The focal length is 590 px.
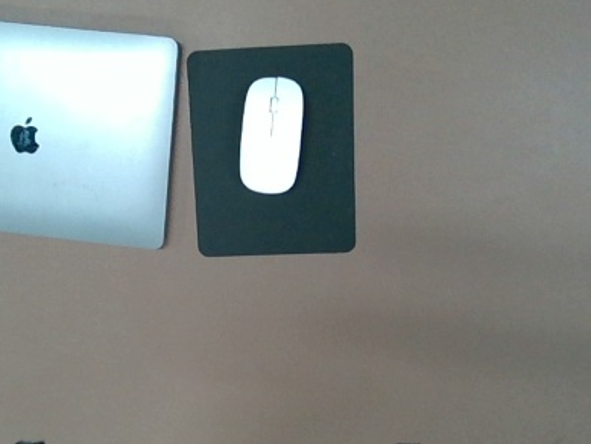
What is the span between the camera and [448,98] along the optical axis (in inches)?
23.53

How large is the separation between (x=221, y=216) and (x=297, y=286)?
0.357ft

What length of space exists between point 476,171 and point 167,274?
13.20 inches

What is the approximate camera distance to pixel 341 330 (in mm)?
631

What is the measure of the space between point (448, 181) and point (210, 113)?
9.87 inches

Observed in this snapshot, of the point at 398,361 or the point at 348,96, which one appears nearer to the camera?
the point at 348,96

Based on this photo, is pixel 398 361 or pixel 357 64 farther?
pixel 398 361

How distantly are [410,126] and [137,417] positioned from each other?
43.1cm

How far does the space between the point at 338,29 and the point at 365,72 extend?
0.049 meters

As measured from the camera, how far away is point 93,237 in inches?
23.97

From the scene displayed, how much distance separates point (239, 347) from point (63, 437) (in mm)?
233

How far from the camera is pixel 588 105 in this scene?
0.601 meters

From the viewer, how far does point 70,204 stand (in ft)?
1.977

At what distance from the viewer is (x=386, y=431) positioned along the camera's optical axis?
647 millimetres

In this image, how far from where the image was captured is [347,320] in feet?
2.064

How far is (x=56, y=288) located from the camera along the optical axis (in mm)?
620

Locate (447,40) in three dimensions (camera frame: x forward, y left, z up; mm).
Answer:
(590, -146, 176)

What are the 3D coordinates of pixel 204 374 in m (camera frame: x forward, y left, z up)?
(0.636, 0.101, -0.168)

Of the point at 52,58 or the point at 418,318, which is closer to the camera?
the point at 52,58

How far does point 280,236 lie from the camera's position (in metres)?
0.615

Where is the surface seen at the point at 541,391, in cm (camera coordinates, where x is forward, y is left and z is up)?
(64.2, -26.5, -18.3)
